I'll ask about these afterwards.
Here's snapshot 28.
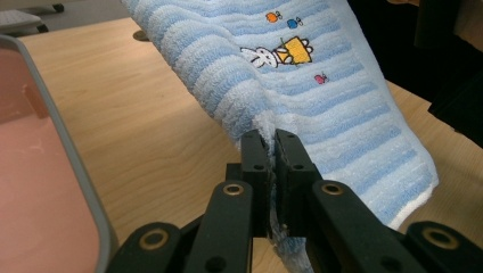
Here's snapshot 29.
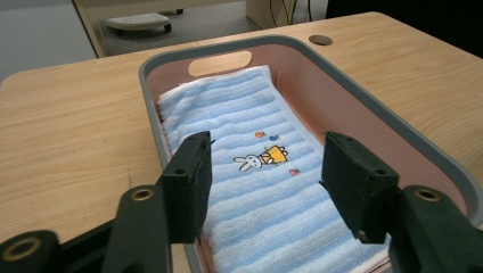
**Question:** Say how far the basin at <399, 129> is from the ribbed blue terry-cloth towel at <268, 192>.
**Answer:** 123 mm.

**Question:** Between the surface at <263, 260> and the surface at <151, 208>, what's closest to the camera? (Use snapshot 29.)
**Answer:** The surface at <151, 208>.

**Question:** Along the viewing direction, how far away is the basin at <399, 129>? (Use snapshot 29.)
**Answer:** 204 mm.

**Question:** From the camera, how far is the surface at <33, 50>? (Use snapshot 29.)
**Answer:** 1109 mm.

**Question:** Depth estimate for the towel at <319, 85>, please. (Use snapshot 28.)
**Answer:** 181 mm.

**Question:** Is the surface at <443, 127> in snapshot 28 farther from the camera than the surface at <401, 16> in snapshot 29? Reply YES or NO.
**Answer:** NO.

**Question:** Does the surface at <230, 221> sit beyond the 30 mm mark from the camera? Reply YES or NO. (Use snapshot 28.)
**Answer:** YES.

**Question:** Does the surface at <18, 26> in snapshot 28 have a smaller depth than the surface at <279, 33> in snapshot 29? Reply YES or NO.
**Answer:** NO.

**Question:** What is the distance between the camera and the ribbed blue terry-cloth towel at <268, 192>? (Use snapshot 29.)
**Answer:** 222 mm.

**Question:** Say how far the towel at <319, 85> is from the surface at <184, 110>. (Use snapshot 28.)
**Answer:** 172 mm.

